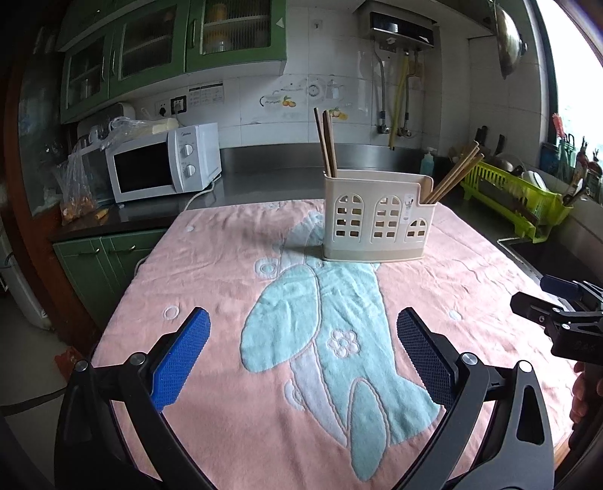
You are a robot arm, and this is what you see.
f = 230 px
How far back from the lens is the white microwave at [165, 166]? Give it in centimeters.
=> 70.2 centimeters
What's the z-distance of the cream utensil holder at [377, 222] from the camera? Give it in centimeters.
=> 35.7 centimeters
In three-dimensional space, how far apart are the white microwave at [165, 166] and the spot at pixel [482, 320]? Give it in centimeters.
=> 97.0 centimeters
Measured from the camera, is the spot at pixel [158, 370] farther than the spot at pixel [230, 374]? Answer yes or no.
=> No
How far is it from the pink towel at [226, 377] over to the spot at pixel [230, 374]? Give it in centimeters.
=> 0.6 centimeters
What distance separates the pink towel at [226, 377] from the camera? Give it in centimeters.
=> 20.8 centimeters
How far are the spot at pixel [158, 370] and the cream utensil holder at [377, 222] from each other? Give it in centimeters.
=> 34.9 centimeters
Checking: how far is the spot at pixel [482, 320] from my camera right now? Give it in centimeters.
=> 25.5 centimeters
